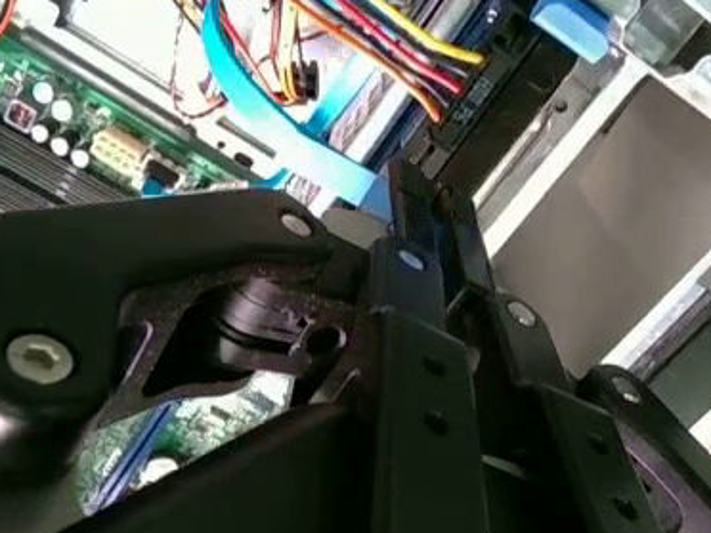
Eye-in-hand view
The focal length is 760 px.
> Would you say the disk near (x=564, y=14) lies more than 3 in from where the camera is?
yes
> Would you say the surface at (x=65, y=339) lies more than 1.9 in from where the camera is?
yes
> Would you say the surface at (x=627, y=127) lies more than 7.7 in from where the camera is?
yes
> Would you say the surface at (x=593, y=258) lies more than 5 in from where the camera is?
yes
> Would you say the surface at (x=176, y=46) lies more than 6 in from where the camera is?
yes
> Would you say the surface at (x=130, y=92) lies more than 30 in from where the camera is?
no
